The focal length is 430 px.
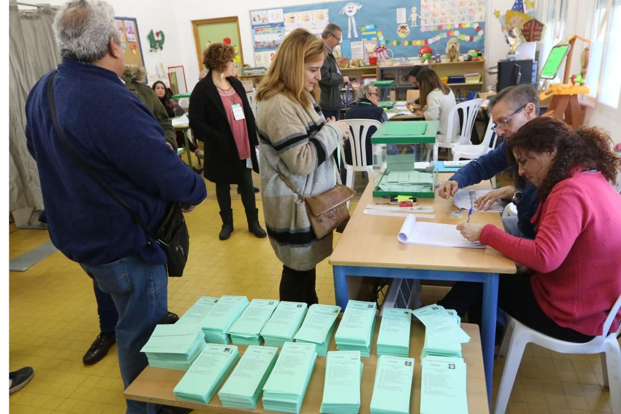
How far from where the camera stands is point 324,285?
2.70 metres

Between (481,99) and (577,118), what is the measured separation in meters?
0.98

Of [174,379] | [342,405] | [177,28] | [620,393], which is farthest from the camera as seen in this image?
[177,28]

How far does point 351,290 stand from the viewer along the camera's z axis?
1.80 m

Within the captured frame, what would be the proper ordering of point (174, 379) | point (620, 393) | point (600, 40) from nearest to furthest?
1. point (174, 379)
2. point (620, 393)
3. point (600, 40)

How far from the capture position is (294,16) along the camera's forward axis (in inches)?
275

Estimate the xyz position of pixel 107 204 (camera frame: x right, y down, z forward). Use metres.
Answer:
(-0.62, -0.01, 1.31)

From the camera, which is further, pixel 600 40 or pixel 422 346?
pixel 600 40

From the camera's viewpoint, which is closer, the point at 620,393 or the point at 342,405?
the point at 342,405

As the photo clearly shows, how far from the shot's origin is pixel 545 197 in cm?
144

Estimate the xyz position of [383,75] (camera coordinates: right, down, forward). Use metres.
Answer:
(1.17, -2.12, 6.89)

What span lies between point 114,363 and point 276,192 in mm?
1292

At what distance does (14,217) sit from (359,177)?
364 cm

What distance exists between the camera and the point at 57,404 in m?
1.94

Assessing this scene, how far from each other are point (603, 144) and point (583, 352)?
0.70m

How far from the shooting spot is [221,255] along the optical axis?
3.29 m

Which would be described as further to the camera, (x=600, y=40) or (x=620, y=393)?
(x=600, y=40)

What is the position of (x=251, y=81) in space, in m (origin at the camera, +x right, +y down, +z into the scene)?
(-1.01, -2.15, 7.33)

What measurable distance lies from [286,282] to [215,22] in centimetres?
670

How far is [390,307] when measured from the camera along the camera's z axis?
1.69 meters

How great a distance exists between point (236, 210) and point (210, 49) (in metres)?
1.65

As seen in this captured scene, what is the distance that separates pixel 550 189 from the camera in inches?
55.9

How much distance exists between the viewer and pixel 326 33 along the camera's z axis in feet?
14.4
